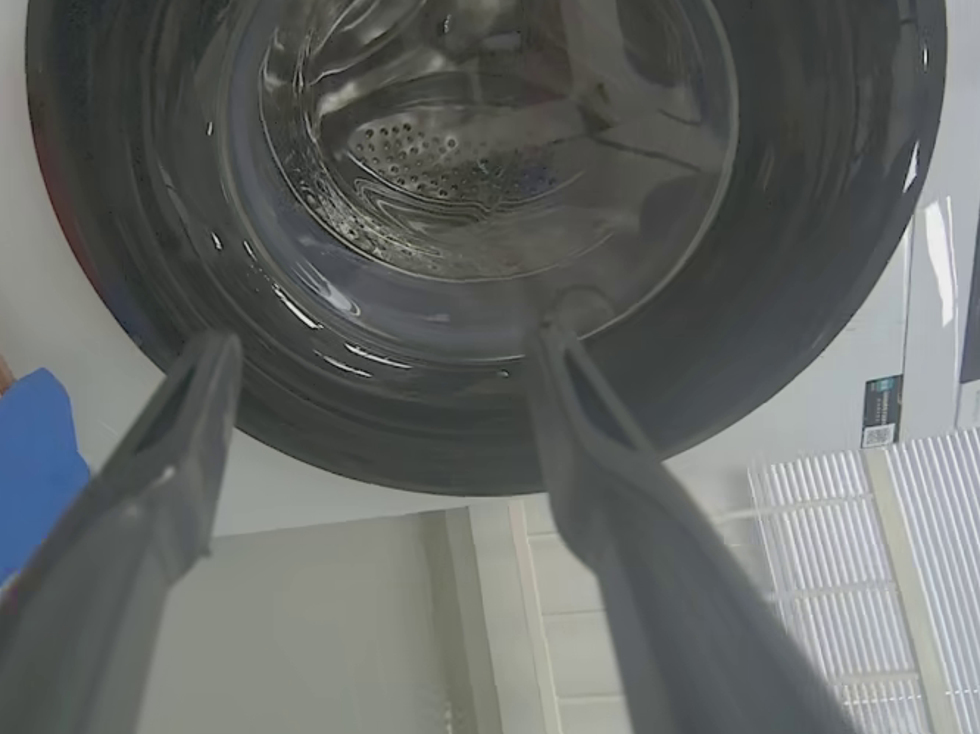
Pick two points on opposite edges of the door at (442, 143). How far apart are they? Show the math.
Physical size ≈ 49.1 cm
Edge pixels: (37, 143), (933, 143)
Size in pixels = 933 − 37 = 896 px
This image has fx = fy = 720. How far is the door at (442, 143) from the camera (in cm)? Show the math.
Depth = focal length × physical size / size in pixels = 720 × 49.1 / 896 = 39.5 cm
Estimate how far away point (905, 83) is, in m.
0.351
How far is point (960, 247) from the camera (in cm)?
44.4
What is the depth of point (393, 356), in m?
0.522
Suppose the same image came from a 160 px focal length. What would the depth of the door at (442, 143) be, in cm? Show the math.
Depth = focal length × physical size / size in pixels = 160 × 49.1 / 896 = 8.8 cm
